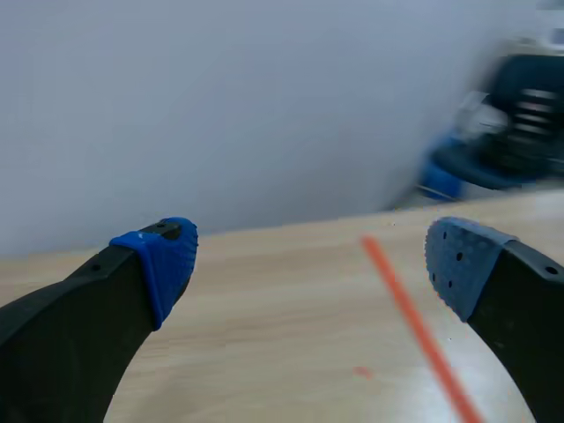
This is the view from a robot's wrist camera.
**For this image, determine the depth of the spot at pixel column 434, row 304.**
Looks like 45.2 centimetres.

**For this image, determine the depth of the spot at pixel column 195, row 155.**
Looks like 94.8 centimetres.

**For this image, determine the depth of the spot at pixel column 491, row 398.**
Looks like 34.7 centimetres.

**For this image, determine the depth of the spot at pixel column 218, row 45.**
Looks like 81.8 centimetres.

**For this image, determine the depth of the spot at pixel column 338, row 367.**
Looks like 38.4 centimetres.

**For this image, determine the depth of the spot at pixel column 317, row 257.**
Looks like 54.0 centimetres.

